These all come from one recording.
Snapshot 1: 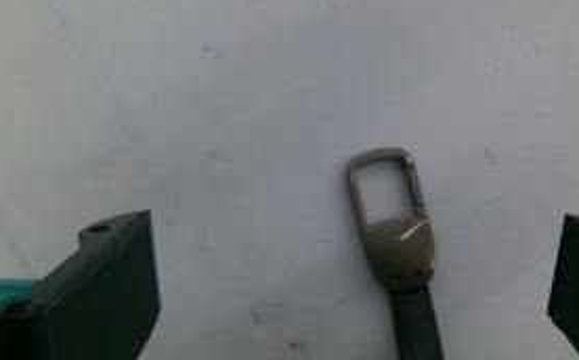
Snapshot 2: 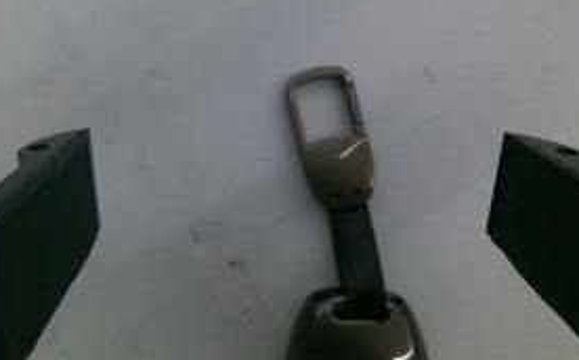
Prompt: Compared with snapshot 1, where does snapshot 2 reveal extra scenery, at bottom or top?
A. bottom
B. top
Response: A

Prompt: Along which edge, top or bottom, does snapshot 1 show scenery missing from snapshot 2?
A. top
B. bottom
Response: A

